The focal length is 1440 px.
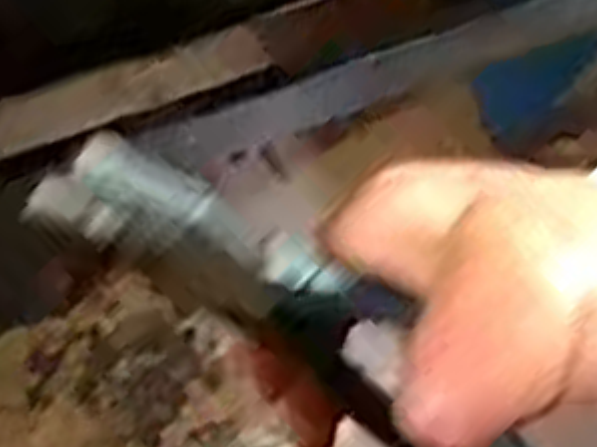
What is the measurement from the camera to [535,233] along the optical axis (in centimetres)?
33.0

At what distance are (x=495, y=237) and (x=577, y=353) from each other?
0.104 feet

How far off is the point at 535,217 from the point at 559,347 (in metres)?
0.032

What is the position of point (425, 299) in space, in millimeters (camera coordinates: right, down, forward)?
(29, 18, 337)

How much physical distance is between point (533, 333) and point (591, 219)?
33 millimetres

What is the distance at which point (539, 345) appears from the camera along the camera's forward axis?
0.322 m

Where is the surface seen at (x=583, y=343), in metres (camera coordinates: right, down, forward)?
(0.062, 0.026, 0.320)

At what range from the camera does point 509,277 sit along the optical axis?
327 mm

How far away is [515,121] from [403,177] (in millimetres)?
1097

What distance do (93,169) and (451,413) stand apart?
0.098 metres

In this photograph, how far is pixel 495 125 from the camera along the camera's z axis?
1.419m

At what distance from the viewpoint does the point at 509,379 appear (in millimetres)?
324

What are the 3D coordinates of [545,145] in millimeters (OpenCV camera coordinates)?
(241, -77, 1433)

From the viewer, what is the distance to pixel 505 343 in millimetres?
325

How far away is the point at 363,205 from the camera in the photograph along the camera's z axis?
13.68 inches

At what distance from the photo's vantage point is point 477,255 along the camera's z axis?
1.086 feet

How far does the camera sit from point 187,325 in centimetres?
134.9

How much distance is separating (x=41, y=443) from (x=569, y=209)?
42.54 inches
